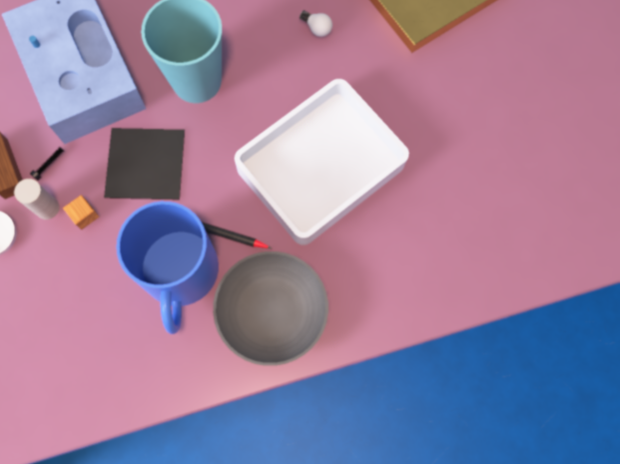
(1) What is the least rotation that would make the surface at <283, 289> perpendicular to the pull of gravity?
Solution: 1 deg
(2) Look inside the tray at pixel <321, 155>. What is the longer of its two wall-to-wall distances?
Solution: 14.6 centimetres
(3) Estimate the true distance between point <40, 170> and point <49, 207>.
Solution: 5.5 centimetres
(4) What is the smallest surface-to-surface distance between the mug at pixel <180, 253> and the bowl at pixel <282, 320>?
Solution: 1.0 centimetres
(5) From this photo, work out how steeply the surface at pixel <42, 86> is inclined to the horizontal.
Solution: 0 deg
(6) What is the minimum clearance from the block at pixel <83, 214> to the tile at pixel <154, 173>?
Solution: 1.7 centimetres
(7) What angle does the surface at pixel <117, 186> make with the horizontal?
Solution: 0 deg
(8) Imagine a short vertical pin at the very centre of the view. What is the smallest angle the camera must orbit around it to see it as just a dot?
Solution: 15 deg
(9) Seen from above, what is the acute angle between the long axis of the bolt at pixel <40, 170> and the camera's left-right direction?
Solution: 51 deg
